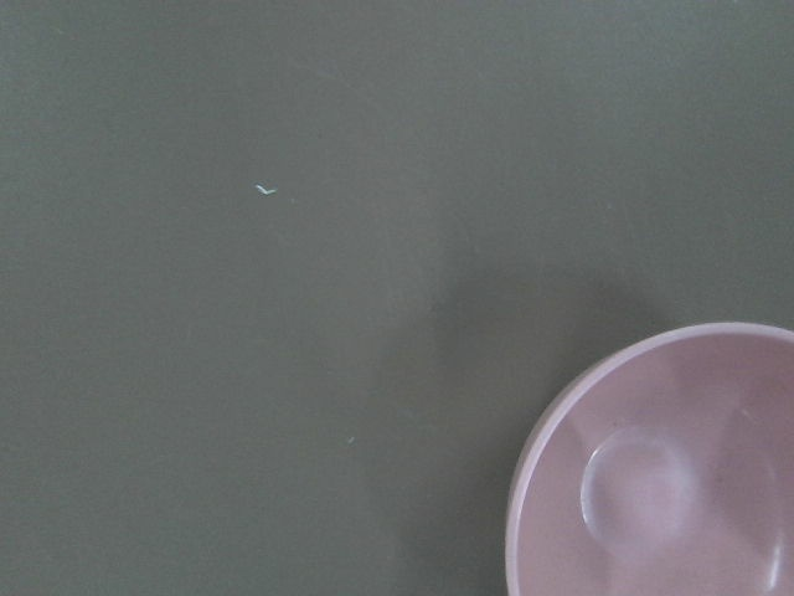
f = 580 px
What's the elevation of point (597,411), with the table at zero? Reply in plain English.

Its height is 20 mm.

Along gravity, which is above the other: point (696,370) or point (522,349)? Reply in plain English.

Point (696,370) is higher.

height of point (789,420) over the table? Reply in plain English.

It's 29 mm up.

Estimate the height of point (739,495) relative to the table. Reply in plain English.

It's 16 mm up.

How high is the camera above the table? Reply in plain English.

The camera is at 237 mm.

